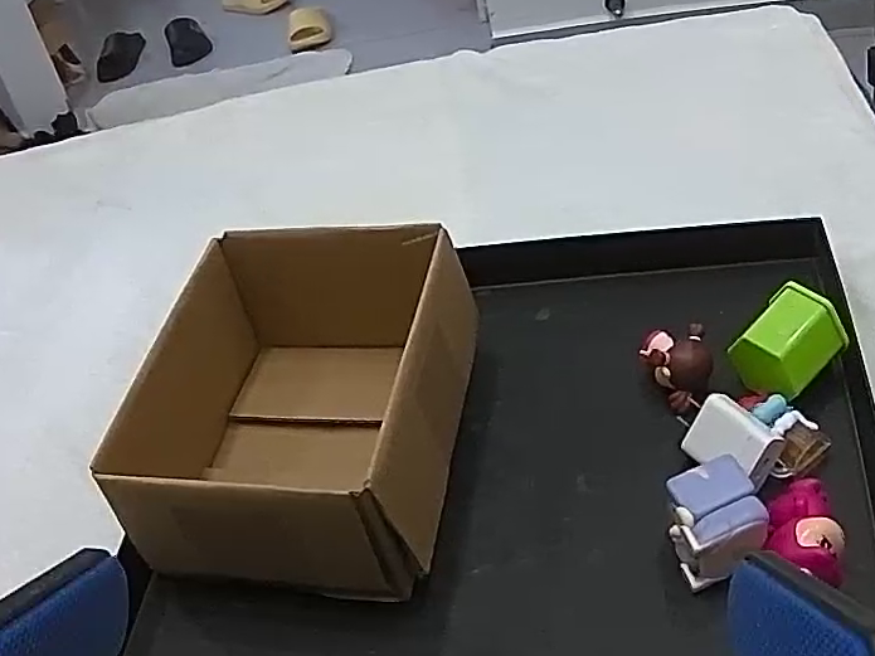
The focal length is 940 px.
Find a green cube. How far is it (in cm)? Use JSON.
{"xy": [786, 338], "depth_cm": 48.3}
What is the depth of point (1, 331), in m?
0.756
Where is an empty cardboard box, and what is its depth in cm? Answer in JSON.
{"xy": [292, 407], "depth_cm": 57.9}
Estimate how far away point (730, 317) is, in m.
0.565
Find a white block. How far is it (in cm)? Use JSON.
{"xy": [729, 432], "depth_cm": 47.0}
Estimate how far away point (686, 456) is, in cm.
49.9
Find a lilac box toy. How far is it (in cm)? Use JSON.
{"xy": [714, 524], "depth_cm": 41.6}
